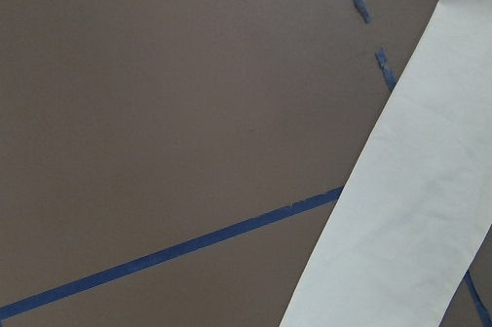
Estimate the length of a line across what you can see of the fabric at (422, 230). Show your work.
Physical span ~ 13.1 cm
Opposite edges: (344, 191), (473, 256)
Span in the image = sqrt((473 - 344)**2 + (256 - 191)**2) = 144 px
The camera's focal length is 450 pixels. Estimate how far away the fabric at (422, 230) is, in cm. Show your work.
Depth = focal length * physical span / span in the image = 450 * 13.1 / 144 = 40.9 cm
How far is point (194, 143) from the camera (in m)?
0.393
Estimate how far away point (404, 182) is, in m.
0.409
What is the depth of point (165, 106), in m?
0.394
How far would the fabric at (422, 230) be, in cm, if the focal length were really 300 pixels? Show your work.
Depth = focal length * physical span / span in the image = 300 * 13.1 / 144 = 27.3 cm
